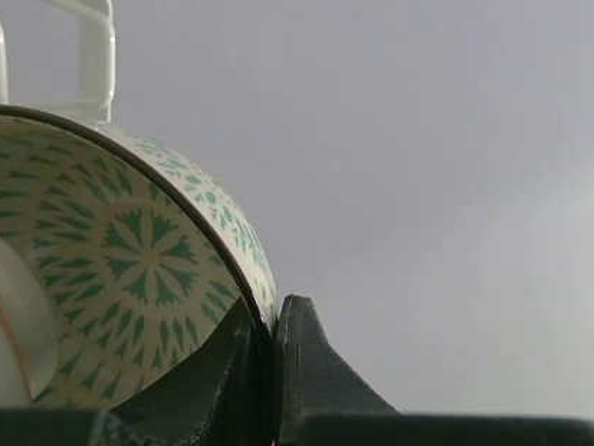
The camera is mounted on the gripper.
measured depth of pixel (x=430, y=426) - 3.3 centimeters
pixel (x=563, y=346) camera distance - 59.6 centimeters
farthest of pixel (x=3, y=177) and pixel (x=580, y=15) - pixel (x=580, y=15)
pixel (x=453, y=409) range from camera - 60.0 centimeters
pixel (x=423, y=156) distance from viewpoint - 49.2 centimeters
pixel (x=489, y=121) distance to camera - 49.1 centimeters
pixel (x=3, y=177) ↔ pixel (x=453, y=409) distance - 55.4 centimeters
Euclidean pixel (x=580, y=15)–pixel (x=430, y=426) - 53.0 centimeters
